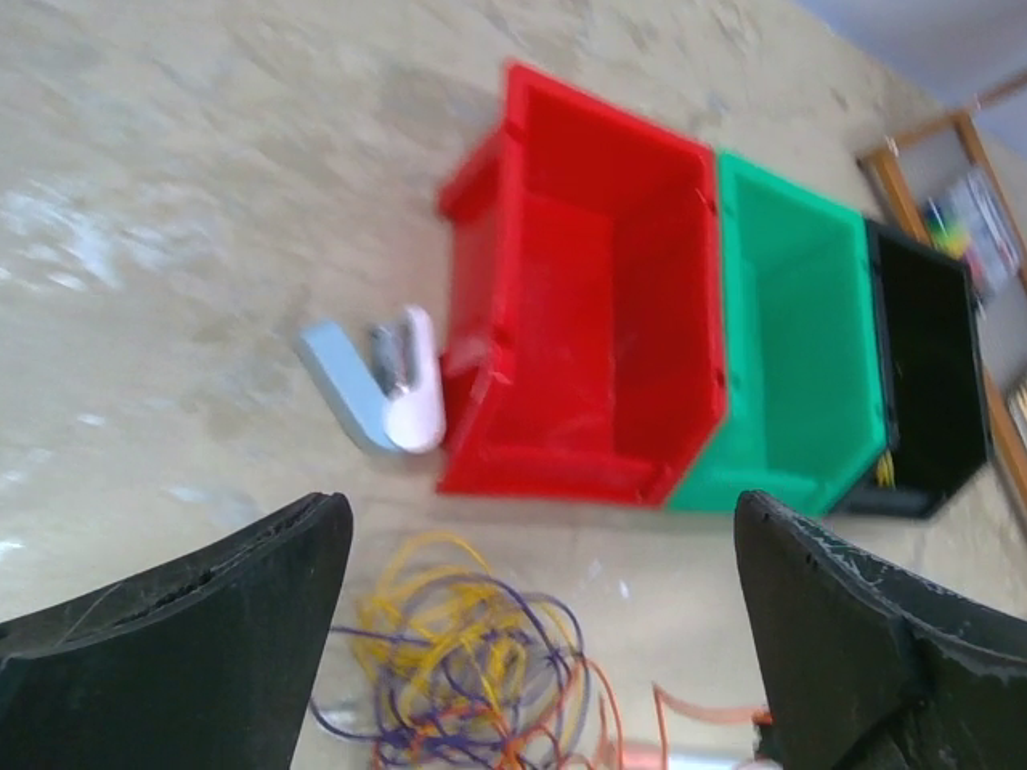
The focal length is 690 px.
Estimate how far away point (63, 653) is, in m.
0.065
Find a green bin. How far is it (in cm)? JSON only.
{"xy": [798, 440], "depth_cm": 42.2}
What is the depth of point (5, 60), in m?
0.257
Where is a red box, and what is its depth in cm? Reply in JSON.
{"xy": [586, 340], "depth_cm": 38.0}
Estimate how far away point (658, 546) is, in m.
0.382
